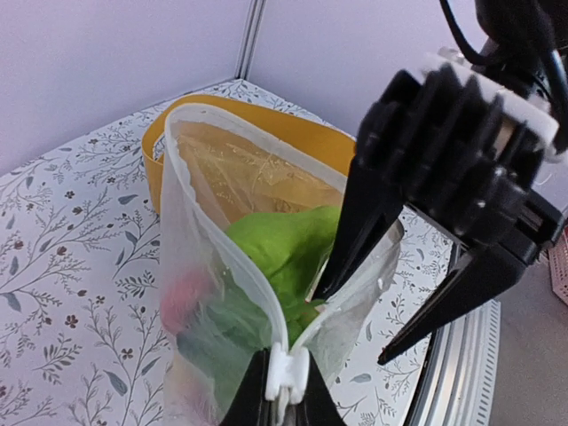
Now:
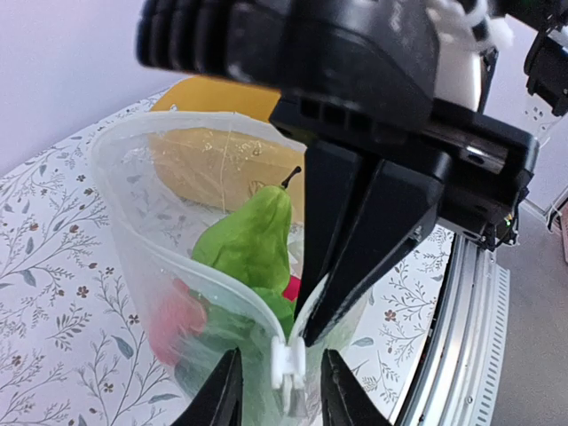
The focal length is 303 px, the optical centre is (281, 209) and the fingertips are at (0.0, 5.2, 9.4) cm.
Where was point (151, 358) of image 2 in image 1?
[146, 396]
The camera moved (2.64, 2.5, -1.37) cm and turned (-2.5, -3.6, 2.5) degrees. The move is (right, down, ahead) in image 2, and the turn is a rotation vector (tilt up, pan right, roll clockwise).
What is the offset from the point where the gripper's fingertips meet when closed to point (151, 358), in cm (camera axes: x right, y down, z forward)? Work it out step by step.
Match in image 1: (146, 396)
Lens distortion: too large to triangulate
Depth by eye ≈ 28.0 cm
Right of the camera ≈ -14.1 cm
Down from the camera ≈ 16.2 cm
Offset = (right, down, depth) - fingertips = (-14.1, 16.2, 28.0) - (0.0, 5.2, 9.4) = (-14.1, 11.0, 18.6) cm
Would the fingertips close on that exact spot? no
